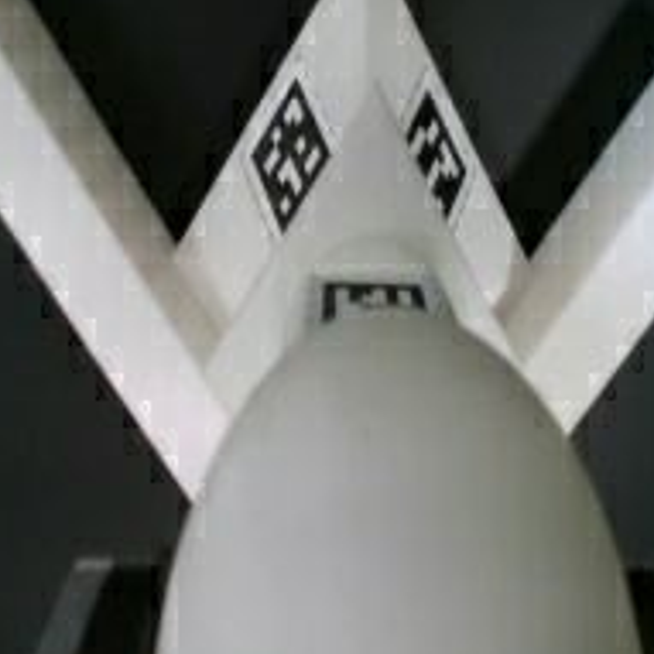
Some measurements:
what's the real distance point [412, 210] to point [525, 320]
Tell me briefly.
The distance from point [412, 210] to point [525, 320] is 71 millimeters.
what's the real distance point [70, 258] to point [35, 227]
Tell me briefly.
The distance from point [70, 258] to point [35, 227] is 10 millimeters.
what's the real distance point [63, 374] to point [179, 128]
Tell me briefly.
The distance from point [63, 374] to point [179, 128] is 68 millimeters.
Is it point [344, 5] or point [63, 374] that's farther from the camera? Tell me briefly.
Of point [344, 5] and point [63, 374], the camera is farther from point [63, 374].
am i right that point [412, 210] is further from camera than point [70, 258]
No.
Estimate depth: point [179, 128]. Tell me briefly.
Looking through the camera, point [179, 128] is about 182 millimeters away.
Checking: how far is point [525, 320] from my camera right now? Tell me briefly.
Measured from the camera, point [525, 320] is 177 millimeters away.
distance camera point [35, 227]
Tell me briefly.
The camera sees point [35, 227] at a depth of 155 millimeters.
